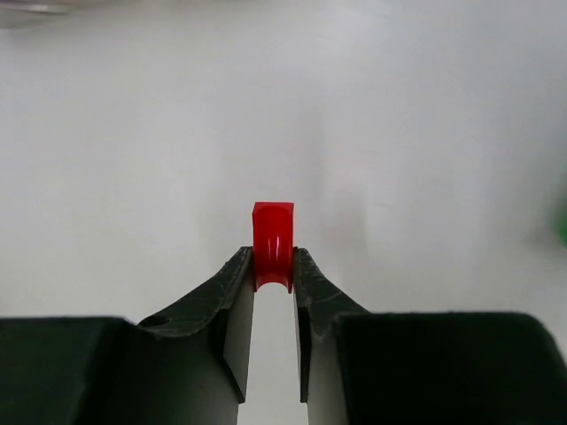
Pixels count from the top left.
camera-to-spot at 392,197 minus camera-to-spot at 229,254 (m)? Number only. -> -0.061
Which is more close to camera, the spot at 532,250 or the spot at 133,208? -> spot at 532,250
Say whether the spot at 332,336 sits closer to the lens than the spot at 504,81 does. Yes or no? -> yes
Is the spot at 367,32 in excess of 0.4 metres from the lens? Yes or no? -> no
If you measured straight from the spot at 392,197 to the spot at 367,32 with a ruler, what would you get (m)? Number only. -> 0.086
